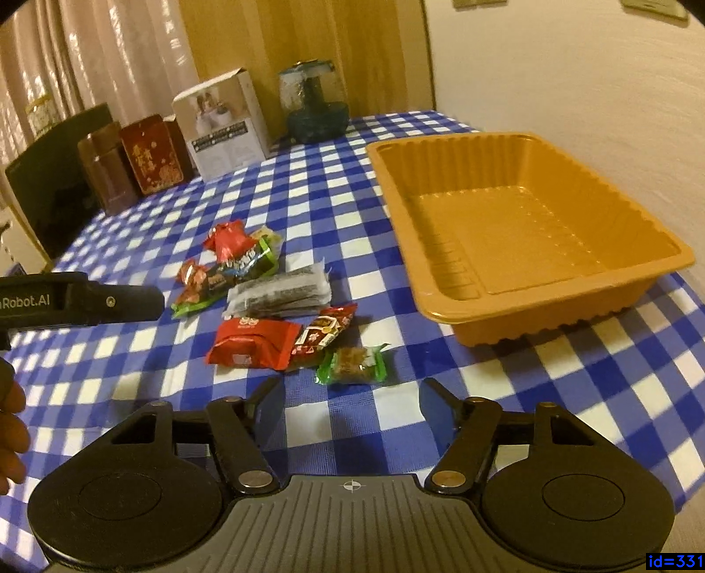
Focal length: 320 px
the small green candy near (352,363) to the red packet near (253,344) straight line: 2.8 inches
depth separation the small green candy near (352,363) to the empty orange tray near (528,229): 3.5 inches
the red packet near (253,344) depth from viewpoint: 8.5 inches
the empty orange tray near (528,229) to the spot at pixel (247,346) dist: 10.8 inches
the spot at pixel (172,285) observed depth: 13.0 inches
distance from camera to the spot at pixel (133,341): 10.7 inches
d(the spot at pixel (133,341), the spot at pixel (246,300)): 5.6 inches
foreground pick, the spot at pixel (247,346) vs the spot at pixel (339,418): The spot at pixel (339,418)
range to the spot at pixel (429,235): 11.9 inches
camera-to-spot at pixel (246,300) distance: 9.6 inches
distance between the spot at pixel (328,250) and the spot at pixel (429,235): 3.8 inches
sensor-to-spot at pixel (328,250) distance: 12.4 inches
